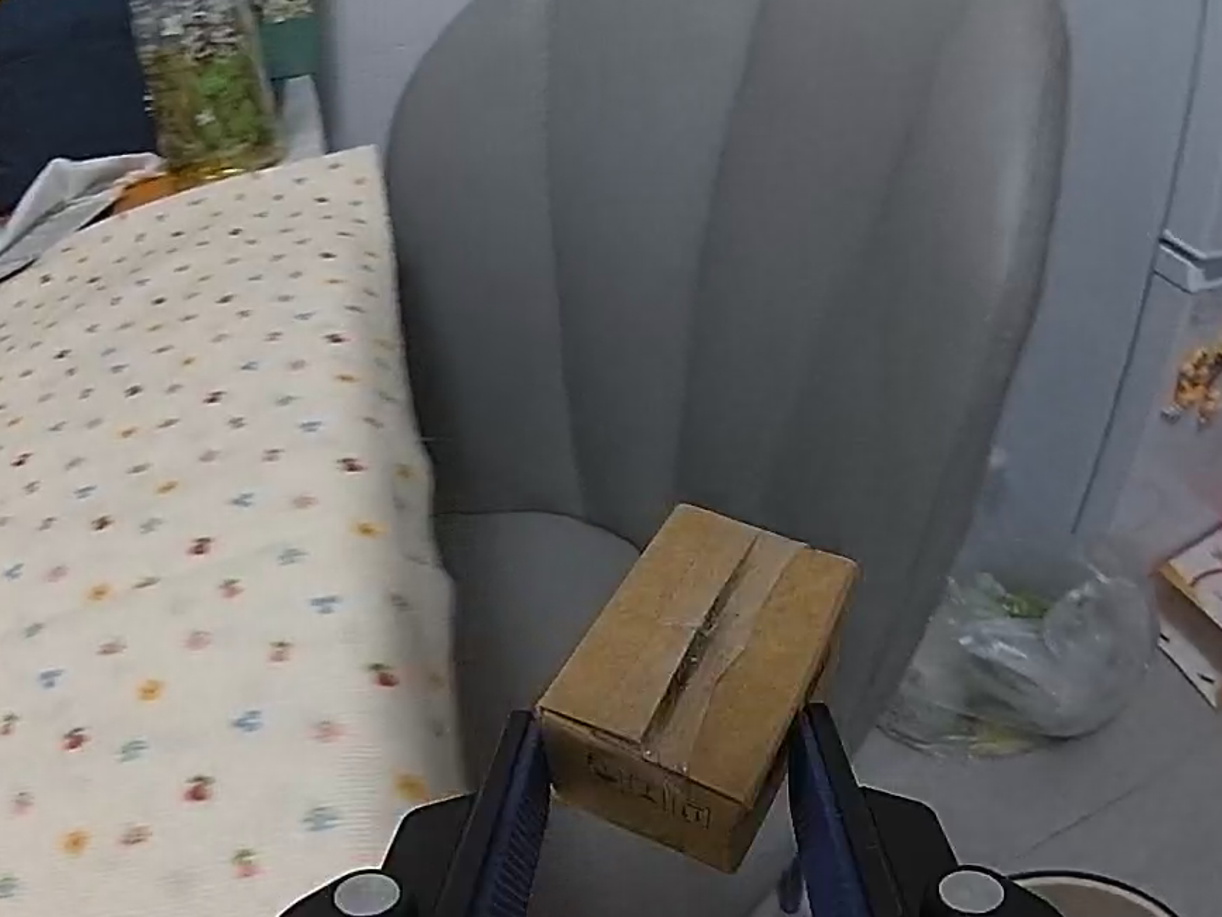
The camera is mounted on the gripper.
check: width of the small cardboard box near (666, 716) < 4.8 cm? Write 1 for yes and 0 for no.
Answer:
1
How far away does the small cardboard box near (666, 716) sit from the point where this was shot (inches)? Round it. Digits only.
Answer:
4
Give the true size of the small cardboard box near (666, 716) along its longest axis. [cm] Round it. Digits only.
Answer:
5
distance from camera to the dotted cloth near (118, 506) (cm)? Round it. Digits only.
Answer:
25
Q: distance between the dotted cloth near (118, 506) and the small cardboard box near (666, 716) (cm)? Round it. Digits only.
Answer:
23
